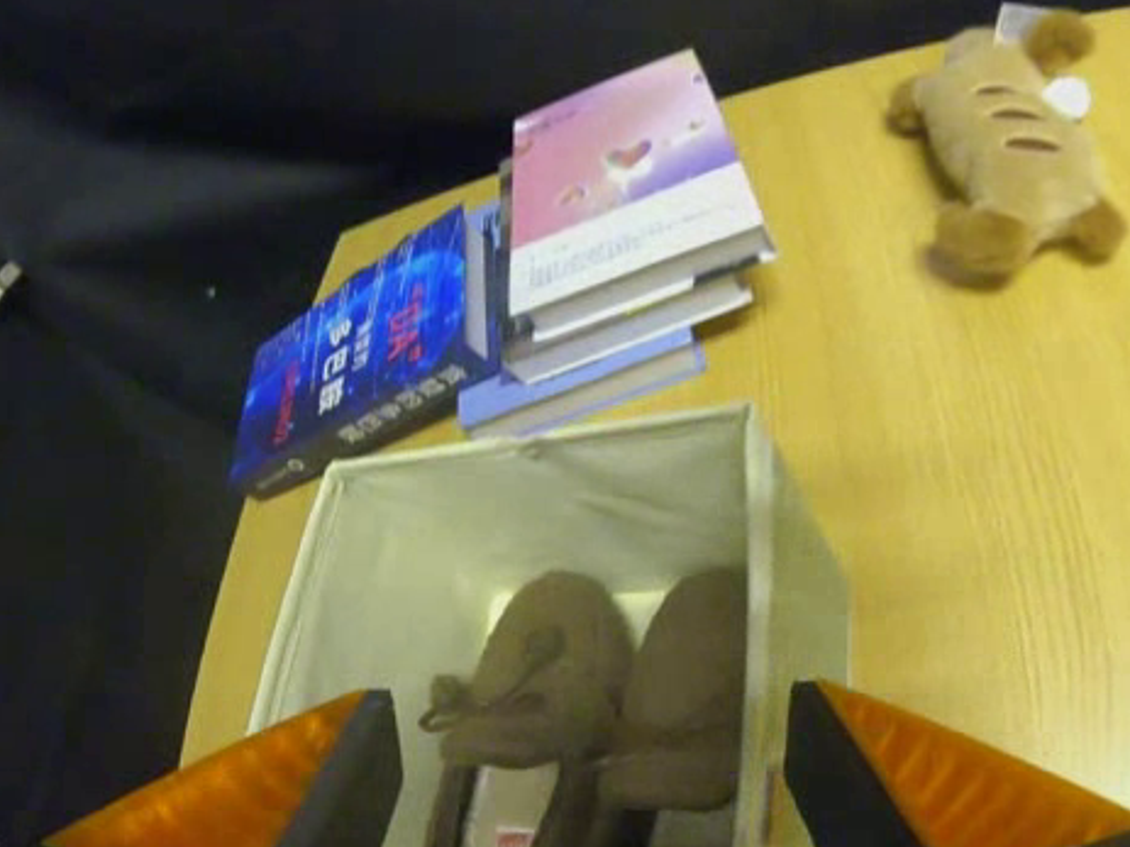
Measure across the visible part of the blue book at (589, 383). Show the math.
True size ≈ 16.7 cm
Opposite edges: (459, 418), (702, 354)
Size in pixels = sqrt((702 - 459)^2 + (418 - 354)^2) = 251 px
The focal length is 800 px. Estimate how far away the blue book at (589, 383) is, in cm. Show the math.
Depth = focal length * true size / size in pixels = 800 * 16.7 / 251 = 53.2 cm
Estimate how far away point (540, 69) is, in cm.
68.8
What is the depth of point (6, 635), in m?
0.688
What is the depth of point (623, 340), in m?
0.483
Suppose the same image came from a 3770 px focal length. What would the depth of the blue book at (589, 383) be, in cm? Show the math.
Depth = focal length * true size / size in pixels = 3770 * 16.7 / 251 = 250.8 cm
